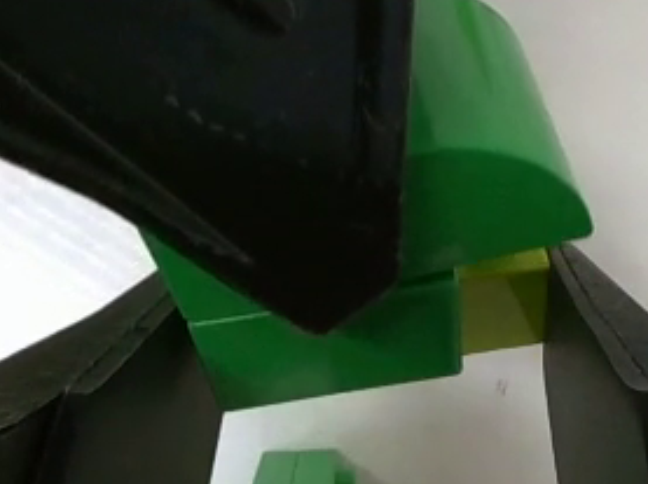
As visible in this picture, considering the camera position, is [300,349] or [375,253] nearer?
[375,253]

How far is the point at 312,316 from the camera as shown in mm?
95

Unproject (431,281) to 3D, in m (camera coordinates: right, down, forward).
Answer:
(0.013, 0.005, 0.108)

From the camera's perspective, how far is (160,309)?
0.381 ft

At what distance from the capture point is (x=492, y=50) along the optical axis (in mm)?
106

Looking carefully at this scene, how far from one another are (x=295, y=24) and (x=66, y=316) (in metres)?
0.183

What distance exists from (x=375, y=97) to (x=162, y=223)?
2.2 centimetres

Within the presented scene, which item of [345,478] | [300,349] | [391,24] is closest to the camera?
[391,24]

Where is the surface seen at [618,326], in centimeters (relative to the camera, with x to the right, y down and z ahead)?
(3.4, 1.0, 10.4)

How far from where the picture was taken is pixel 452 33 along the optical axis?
10.5cm

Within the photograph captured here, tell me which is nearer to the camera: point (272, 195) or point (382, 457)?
point (272, 195)

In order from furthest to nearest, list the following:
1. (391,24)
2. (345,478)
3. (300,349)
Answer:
(345,478) → (300,349) → (391,24)

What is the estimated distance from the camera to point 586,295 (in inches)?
4.57

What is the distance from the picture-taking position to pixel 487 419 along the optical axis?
0.783 feet

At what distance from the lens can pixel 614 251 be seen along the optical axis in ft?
0.764

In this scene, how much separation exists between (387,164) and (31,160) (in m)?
0.030

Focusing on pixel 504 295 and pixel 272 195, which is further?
pixel 504 295

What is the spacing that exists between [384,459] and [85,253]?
0.301 feet

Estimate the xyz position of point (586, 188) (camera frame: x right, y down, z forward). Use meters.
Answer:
(0.068, -0.014, 0.231)

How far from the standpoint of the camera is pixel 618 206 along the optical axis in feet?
0.759

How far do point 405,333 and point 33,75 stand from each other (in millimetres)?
58

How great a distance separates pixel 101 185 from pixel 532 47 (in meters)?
0.172

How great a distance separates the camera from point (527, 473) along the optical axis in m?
0.240
